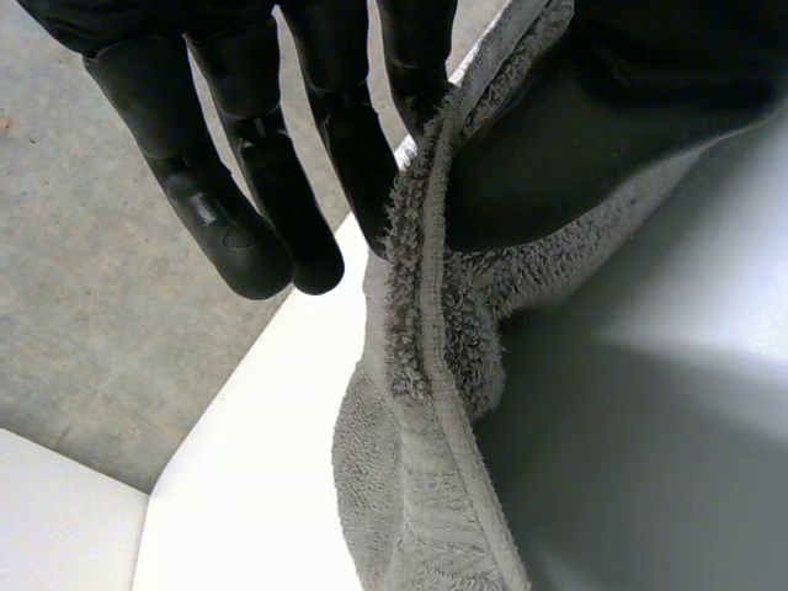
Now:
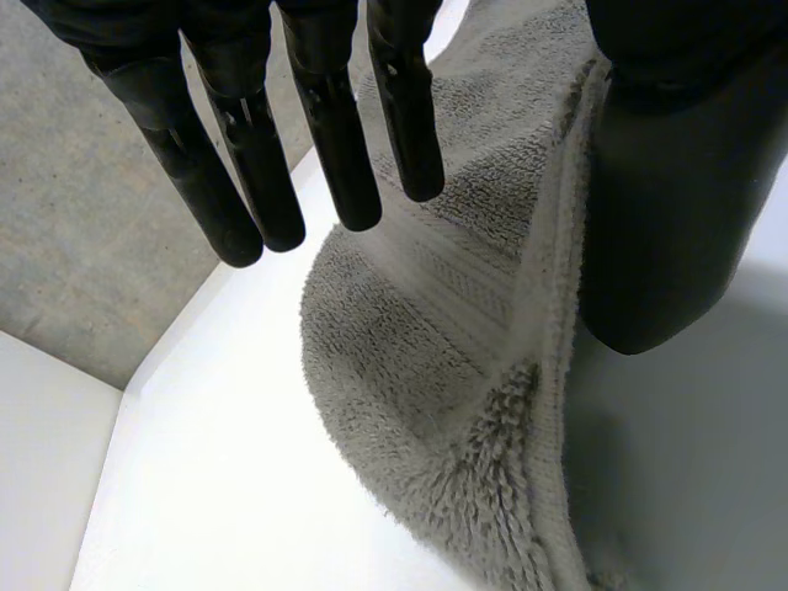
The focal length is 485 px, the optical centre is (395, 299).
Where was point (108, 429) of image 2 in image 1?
[137, 537]
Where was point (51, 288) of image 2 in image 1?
[82, 398]
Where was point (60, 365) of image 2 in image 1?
[90, 472]
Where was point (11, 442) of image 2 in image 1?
[45, 562]
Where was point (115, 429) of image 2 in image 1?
[143, 537]
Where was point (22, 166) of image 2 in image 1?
[60, 287]
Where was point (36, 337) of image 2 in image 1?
[66, 447]
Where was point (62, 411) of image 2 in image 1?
[92, 523]
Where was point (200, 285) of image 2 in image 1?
[222, 384]
